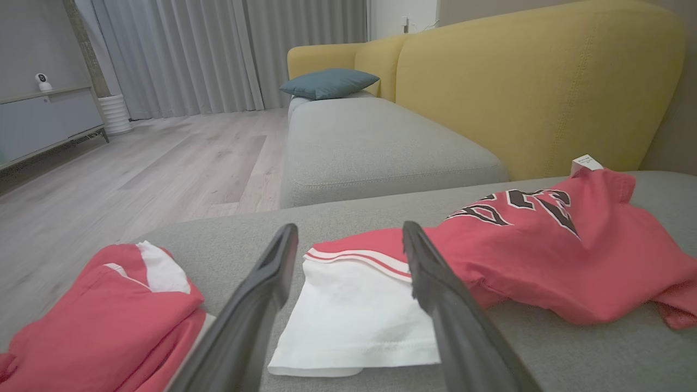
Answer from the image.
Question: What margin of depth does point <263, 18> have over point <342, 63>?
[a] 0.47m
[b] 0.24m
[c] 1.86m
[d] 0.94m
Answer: [a]

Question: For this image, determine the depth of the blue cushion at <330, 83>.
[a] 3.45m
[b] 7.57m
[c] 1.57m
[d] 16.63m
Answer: [c]

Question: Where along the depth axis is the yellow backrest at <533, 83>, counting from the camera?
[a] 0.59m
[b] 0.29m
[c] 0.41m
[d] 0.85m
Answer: [a]

